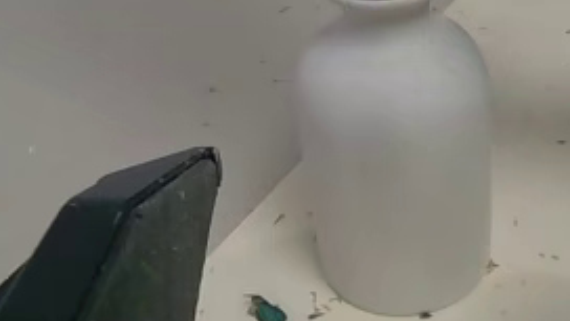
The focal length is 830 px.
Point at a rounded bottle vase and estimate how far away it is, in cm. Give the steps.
Location: (392, 158)
Edges: (300, 132), (491, 132)
Apparent size = 491 - 300 = 191 px
True size: about 7.4 cm
Depth = focal length * true size / apparent size = 830 * 7.4 / 191 = 32.2 cm
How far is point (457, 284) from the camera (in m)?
0.348
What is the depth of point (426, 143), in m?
0.301
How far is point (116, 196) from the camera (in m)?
0.081
